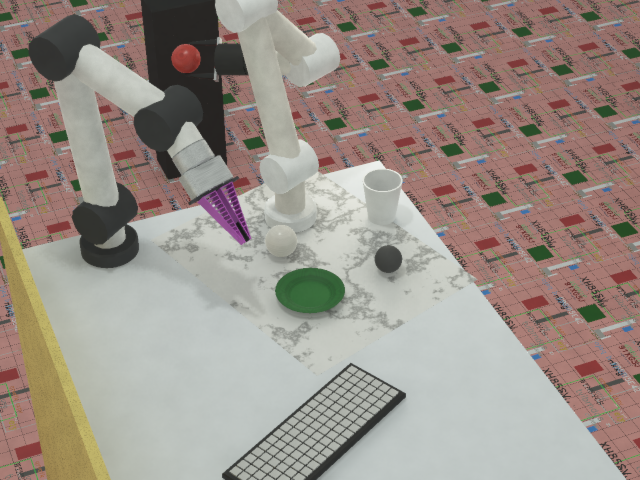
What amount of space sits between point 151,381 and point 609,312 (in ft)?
5.69

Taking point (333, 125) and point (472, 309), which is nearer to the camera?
point (472, 309)

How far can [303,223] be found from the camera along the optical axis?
2.92 metres

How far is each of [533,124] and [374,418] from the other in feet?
7.73

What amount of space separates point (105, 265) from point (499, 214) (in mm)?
1740

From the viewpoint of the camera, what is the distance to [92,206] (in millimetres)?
2771

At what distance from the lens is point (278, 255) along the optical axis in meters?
2.85

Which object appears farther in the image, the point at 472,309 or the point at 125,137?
the point at 125,137

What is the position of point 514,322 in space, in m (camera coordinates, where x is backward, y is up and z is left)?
(-3.869, -0.231, -0.545)

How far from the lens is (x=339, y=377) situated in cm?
256.4

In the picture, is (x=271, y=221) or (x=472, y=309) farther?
(x=271, y=221)

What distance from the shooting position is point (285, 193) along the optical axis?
2892 millimetres

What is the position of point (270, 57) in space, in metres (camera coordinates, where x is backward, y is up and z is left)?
(-2.757, 0.365, 0.099)

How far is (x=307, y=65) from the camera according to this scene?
2.84 m

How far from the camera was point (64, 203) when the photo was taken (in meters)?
4.32

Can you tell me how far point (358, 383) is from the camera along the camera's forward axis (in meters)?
2.55

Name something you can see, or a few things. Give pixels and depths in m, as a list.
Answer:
- ball (281,240): 2.825 m

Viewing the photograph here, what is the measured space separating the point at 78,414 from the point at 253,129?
94.78 inches
